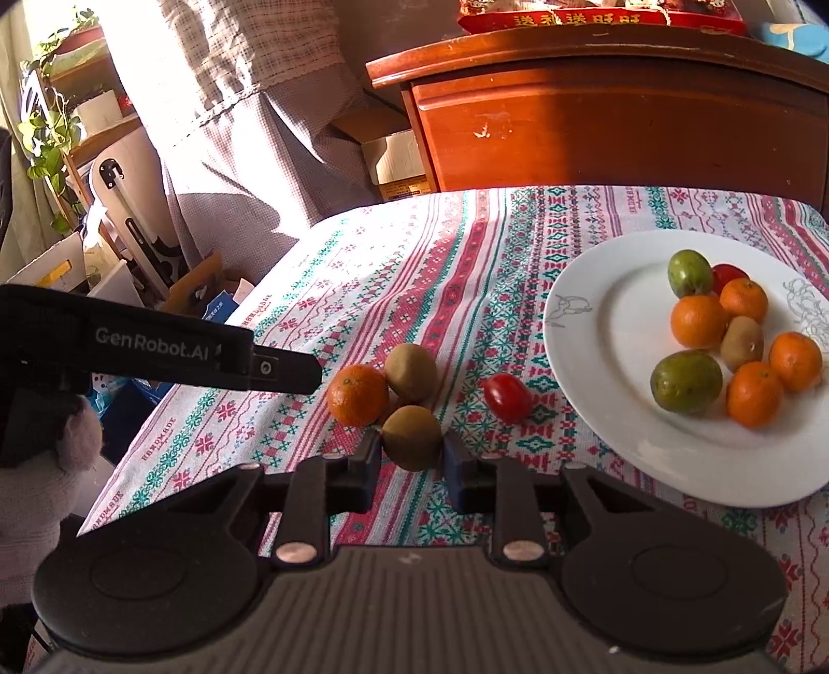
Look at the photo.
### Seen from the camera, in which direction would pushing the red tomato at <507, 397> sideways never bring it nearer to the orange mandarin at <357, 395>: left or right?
Right.

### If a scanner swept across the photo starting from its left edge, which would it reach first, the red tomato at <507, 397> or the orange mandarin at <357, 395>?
The orange mandarin.

